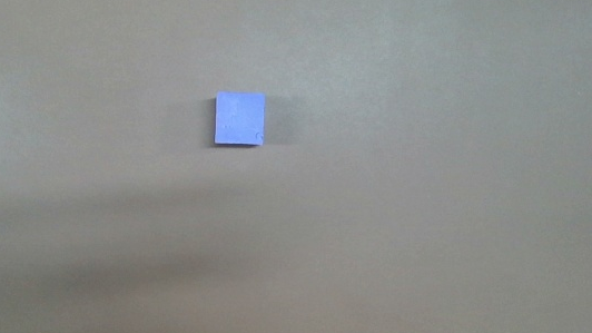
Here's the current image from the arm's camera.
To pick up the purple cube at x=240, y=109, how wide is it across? ~5.9 cm
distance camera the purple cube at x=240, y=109 ~52.9 cm
